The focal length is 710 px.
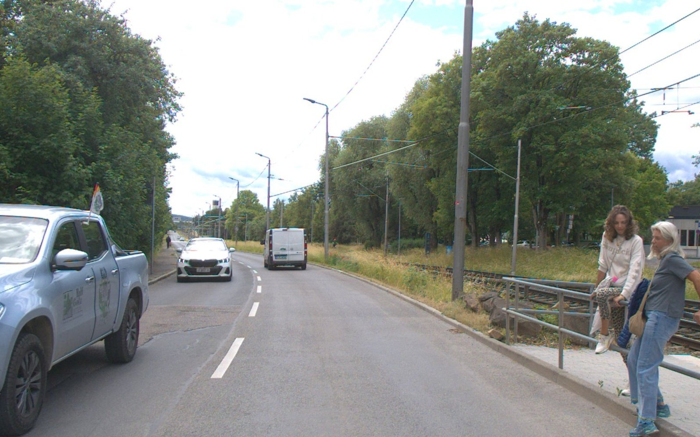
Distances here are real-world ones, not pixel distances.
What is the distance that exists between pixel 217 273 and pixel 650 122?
48212mm

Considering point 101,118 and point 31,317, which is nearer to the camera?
point 31,317

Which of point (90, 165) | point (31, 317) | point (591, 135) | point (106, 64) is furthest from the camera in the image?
point (591, 135)

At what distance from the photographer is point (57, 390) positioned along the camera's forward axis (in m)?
6.09

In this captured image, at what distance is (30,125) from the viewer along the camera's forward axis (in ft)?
68.4

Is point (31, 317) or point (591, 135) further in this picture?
point (591, 135)

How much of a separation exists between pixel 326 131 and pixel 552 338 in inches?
1203

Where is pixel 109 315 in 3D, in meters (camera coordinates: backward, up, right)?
(-7.66, -0.99, -2.59)

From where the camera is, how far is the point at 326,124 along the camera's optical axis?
4000cm

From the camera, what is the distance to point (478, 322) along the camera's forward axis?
11305 mm

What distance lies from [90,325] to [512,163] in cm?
4428

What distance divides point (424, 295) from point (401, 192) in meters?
58.1

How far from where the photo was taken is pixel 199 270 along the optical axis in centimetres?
2526

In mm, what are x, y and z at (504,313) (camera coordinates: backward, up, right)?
(-10728, -1379, 2362)

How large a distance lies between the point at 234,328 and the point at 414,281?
917 centimetres

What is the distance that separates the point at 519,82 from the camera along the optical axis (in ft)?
157

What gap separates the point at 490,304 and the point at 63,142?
14.6 meters

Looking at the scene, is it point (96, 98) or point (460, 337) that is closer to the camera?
point (460, 337)

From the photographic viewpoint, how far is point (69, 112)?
74.5 feet

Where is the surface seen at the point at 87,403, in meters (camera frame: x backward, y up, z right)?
(-6.53, -1.62, -2.41)

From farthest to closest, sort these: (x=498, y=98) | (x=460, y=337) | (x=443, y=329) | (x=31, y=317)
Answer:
(x=498, y=98)
(x=443, y=329)
(x=460, y=337)
(x=31, y=317)

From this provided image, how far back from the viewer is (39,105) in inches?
826

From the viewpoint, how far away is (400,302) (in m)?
16.6
